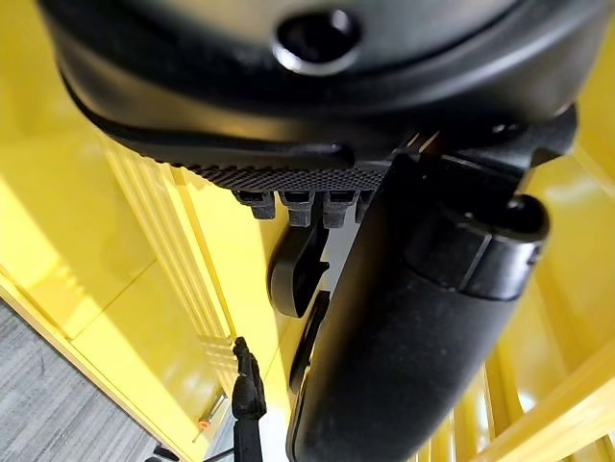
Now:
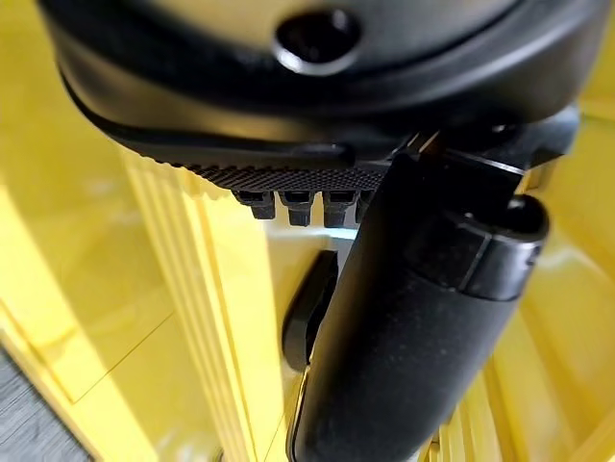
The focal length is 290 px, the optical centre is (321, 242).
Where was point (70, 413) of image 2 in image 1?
[69, 349]
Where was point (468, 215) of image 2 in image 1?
on the gripper
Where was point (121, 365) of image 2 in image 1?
[115, 303]
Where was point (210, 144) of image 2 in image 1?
on the gripper
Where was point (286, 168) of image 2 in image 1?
on the gripper
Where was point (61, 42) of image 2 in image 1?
on the gripper
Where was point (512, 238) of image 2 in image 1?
on the gripper
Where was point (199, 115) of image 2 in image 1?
on the gripper
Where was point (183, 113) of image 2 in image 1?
on the gripper
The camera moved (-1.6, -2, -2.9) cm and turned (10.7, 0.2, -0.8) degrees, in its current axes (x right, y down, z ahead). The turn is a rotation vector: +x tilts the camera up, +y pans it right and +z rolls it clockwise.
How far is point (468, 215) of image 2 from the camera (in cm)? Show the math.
Match in image 1: it moves with the camera, so can't triangulate
Depth ≈ 5.7 cm
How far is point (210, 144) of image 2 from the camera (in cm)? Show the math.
Match in image 1: it moves with the camera, so can't triangulate
Depth ≈ 7.2 cm
